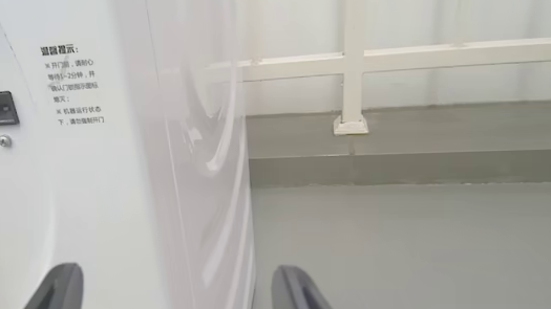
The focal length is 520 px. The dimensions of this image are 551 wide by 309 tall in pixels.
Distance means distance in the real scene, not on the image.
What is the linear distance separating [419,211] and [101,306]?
2.794ft

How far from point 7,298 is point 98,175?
0.557ft

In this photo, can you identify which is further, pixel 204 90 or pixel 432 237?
pixel 432 237

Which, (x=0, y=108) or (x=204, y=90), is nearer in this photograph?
(x=0, y=108)

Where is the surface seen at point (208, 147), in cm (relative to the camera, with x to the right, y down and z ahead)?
(-6.3, -0.8, 49.1)

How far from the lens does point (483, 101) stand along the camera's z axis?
55.01 inches

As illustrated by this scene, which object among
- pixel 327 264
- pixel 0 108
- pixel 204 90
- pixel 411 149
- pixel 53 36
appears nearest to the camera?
pixel 53 36

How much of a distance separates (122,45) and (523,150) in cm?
105.1

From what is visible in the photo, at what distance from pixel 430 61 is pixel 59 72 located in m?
1.08

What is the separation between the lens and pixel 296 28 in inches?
49.99

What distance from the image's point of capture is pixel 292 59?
50.34 inches

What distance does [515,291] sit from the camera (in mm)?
863

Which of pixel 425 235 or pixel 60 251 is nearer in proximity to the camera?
pixel 60 251

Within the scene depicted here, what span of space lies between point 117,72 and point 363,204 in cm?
90.7

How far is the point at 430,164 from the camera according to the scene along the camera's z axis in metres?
1.19

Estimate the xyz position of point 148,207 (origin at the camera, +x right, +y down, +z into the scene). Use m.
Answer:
(-0.080, 0.033, 0.320)

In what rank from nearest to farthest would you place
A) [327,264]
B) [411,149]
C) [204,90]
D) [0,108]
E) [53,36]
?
[53,36] < [0,108] < [204,90] < [327,264] < [411,149]

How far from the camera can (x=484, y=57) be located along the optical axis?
1.26 metres

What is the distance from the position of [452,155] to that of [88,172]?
3.245ft

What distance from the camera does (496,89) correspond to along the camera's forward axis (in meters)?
1.39

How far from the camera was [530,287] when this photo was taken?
0.87 metres

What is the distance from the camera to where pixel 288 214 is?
1.12m

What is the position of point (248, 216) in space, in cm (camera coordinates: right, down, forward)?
(-4.1, 9.4, 79.3)
